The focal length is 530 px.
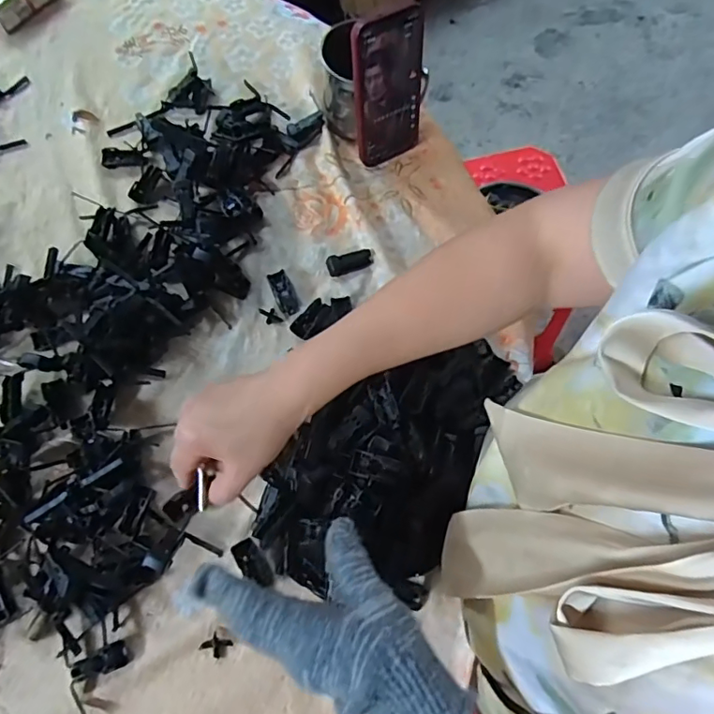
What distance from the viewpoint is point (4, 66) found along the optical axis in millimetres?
664

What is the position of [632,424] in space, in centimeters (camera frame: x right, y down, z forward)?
(12.6, 3.1, 24.8)

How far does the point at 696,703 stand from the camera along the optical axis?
0.629 feet

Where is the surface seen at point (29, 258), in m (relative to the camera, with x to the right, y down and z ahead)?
(-0.360, -0.109, 0.575)

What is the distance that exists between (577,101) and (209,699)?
1.918 meters

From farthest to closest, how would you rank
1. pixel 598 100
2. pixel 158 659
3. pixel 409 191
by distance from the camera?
pixel 598 100, pixel 409 191, pixel 158 659

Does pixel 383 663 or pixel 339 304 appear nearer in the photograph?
pixel 383 663

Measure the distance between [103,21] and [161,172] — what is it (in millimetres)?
282

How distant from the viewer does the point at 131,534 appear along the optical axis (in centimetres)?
46.5

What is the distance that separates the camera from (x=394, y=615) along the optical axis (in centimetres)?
31.9

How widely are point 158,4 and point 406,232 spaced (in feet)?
1.614

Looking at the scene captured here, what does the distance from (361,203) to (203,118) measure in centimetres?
23.0

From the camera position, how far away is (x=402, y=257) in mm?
579

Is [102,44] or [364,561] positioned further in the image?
[102,44]

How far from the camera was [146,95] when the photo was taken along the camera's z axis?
0.661 m

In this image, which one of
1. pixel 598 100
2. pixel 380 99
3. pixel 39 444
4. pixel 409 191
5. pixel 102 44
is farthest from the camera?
pixel 598 100

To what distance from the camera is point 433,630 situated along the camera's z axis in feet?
1.569

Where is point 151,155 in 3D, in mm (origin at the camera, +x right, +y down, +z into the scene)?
(-244, -239, 621)

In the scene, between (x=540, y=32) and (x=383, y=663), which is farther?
(x=540, y=32)

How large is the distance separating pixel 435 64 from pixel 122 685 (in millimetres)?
1892

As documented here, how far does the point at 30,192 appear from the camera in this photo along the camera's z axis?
0.603m

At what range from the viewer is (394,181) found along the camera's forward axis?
623 millimetres

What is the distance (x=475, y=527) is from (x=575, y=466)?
0.135 meters
